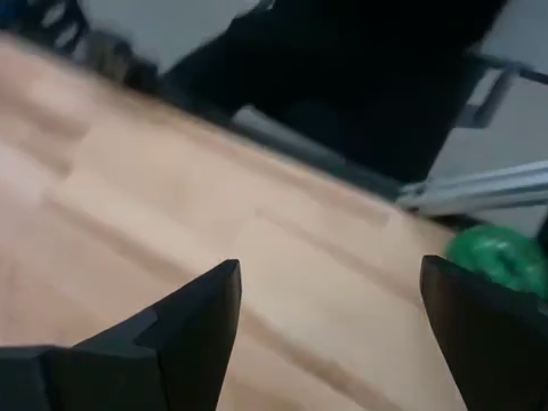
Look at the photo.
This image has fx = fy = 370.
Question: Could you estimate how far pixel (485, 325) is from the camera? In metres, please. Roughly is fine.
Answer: approx. 0.07 m

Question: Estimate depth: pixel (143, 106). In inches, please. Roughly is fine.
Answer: approx. 15 in

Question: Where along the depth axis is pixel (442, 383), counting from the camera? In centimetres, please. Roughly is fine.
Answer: approx. 22 cm

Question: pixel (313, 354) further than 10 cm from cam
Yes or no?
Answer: yes

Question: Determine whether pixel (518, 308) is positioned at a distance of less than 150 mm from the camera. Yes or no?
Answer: yes

